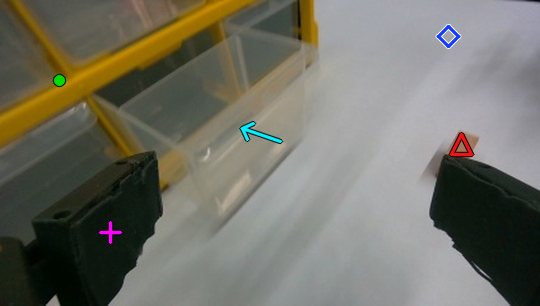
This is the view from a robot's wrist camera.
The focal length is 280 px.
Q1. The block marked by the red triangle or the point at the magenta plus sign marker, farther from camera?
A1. The block marked by the red triangle, I'd say.

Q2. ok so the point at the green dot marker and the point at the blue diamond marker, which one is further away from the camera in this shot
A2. The point at the blue diamond marker sits farther back.

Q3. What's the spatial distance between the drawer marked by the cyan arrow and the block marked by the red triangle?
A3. Estimated: 174 mm.

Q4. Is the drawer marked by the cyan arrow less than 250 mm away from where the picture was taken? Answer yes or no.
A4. Yes.

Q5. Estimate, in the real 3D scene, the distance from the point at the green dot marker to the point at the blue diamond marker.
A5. Just about 431 mm.

